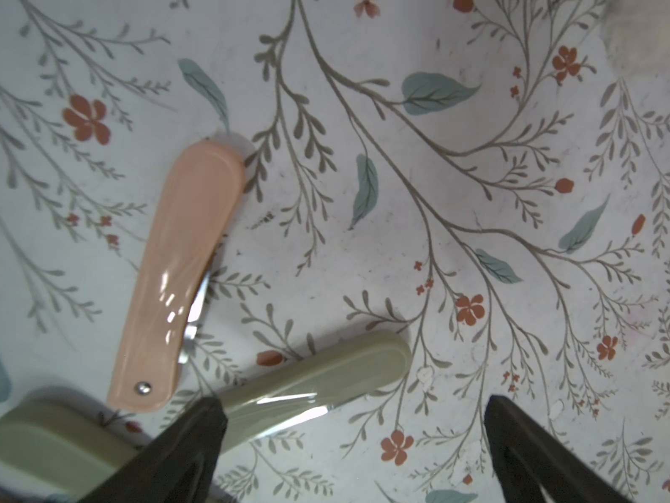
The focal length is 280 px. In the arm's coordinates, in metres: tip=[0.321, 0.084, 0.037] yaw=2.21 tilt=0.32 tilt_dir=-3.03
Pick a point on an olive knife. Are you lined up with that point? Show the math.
Olive knife: at (317, 377)
Where the gripper would land: (351, 364)
Error right in the image: about -0.014 m
Error up in the image: about -0.004 m
Image right, in the arm's axes = (cos(yaw), sin(yaw)) = (cos(2.21), sin(2.21)) = (-0.597, 0.803)
Image up, in the arm's axes = (-sin(yaw), cos(yaw)) = (-0.803, -0.597)
Move = error right * image right + error up * image up = -0.014 * (-0.597, 0.803) + (-0.004) * (-0.803, -0.597) = (0.012, -0.009) m
Goal = tip + move = (0.321, 0.084) + (0.012, -0.009) = (0.333, 0.075) m
Length of the move = sqrt(0.012^2 + (-0.009)^2) = 0.015 m
Lined up (within 0.02 m)? 0.015 < 0.02, so yes
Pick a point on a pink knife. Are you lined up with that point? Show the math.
Pink knife: at (182, 272)
Where the gripper would land: (351, 364)
Error right in the image: about -0.061 m
Error up in the image: about 0.043 m
Image right, in the arm's axes = (cos(yaw), sin(yaw)) = (cos(2.21), sin(2.21)) = (-0.597, 0.803)
Image up, in the arm's axes = (-sin(yaw), cos(yaw)) = (-0.803, -0.597)
Move = error right * image right + error up * image up = -0.061 * (-0.597, 0.803) + 0.043 * (-0.803, -0.597) = (0.002, -0.075) m
Goal = tip + move = (0.321, 0.084) + (0.002, -0.075) = (0.323, 0.009) m
Length of the move = sqrt(0.002^2 + (-0.075)^2) = 0.075 m
Lined up (within 0.02 m)? 0.075 >= 0.02, so no
